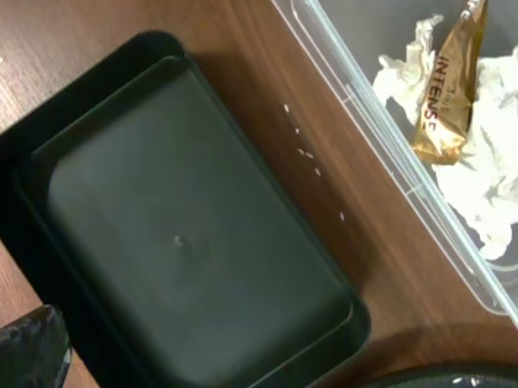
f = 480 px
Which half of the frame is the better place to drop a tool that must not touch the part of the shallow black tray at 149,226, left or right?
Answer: right
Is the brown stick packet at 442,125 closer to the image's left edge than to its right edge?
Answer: no
